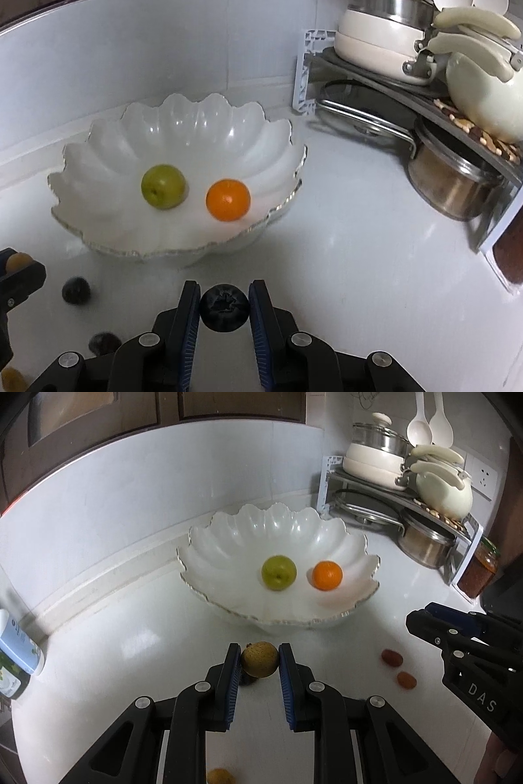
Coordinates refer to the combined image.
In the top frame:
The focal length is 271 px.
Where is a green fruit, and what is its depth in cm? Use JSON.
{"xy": [162, 186], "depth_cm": 27.0}
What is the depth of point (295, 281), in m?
0.242
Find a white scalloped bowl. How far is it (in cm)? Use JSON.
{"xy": [114, 159], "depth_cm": 34.4}
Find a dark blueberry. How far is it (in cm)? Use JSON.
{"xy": [224, 308], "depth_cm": 10.7}
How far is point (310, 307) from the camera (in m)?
0.223
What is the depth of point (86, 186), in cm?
29.6
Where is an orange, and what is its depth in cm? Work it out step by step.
Pixel: (228, 199)
Edges: (205, 200), (251, 200)
Size in the image = 251 − 205 = 46 px
Physical size ≈ 4.6 cm
Distance = focal length × physical size ÷ size in the image = 271 × 4.6 ÷ 46 = 27.1 cm
